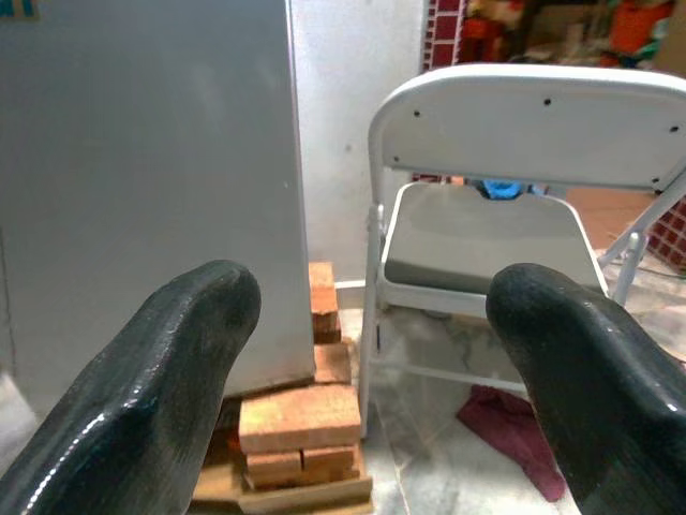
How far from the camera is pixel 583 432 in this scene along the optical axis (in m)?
0.072

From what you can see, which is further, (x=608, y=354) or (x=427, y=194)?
(x=427, y=194)

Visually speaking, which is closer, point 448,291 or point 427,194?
point 448,291

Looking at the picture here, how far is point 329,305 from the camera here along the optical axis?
0.985m

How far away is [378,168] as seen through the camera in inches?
26.56

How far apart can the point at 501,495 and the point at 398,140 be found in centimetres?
71.3

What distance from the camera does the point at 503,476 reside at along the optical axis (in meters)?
0.876

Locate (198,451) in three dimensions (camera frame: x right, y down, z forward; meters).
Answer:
(-0.026, 0.034, 0.075)

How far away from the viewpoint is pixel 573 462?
0.075 metres

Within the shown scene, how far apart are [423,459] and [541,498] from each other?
9.16 inches

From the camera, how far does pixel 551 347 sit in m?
0.080

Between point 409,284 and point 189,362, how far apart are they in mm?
706

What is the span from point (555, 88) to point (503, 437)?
0.741m

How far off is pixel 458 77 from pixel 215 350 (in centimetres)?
49.6

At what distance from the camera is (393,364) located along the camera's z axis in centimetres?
97.6

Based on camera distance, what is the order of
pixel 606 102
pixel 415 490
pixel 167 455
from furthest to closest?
pixel 415 490 → pixel 606 102 → pixel 167 455

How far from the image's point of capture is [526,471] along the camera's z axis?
2.884ft

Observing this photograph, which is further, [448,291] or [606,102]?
[448,291]

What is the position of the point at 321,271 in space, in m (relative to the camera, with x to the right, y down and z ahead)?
(-0.062, 0.037, 1.089)

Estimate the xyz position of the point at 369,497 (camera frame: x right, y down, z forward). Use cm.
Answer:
(4.6, 47.5, 85.7)

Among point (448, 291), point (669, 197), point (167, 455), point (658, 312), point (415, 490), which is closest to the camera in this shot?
point (167, 455)

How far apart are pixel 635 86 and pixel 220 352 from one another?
1.784 ft

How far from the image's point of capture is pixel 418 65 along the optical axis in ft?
3.052
